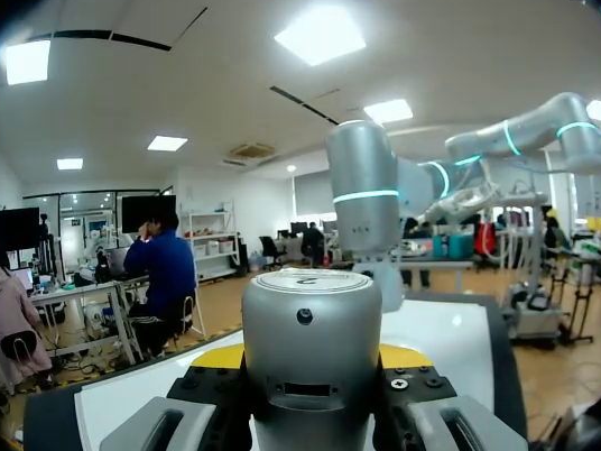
(1) The inspection probe seen at <311, 325> is how far from the camera?
Solution: 0.07 m
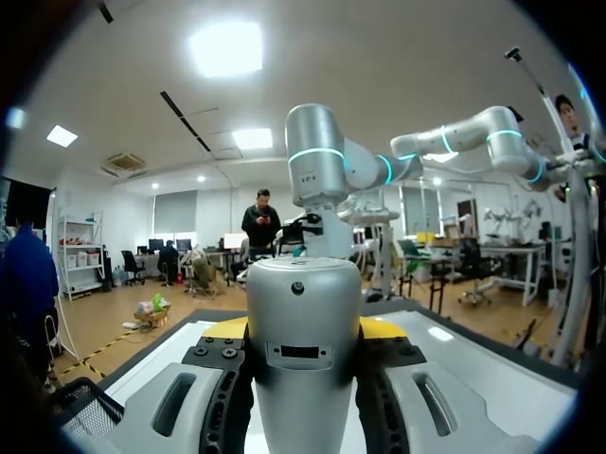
(2) Point <391, 193> is how far from the camera?
Solution: 4.80 m
